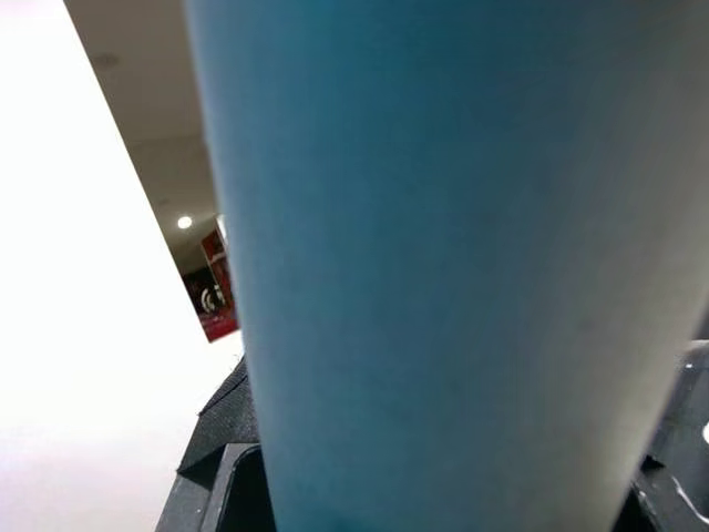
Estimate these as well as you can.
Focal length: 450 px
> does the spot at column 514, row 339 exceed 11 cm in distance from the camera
no
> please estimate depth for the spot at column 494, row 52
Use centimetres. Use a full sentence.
The camera depth at the spot at column 494, row 52 is 3.7 cm.
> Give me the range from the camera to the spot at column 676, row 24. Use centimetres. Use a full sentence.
From where the picture was taken, the spot at column 676, row 24 is about 3.7 cm away.
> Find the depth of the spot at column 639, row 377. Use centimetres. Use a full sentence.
The spot at column 639, row 377 is at a depth of 5.2 cm.
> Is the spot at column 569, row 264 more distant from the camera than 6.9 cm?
no
